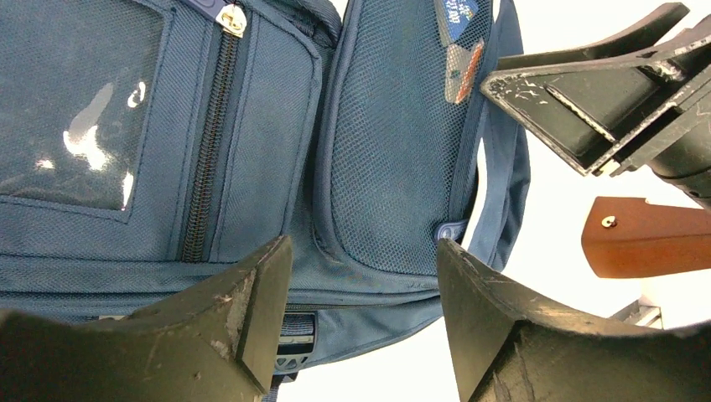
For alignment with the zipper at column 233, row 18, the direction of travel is left.
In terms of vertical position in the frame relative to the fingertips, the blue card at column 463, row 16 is further up.
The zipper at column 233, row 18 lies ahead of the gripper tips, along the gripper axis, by 7 centimeters.
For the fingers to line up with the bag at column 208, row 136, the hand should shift 6 centimeters to the left.
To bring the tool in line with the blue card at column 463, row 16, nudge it right.
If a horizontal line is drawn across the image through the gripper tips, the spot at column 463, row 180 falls above it.
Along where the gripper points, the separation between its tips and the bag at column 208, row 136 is 3 centimeters.
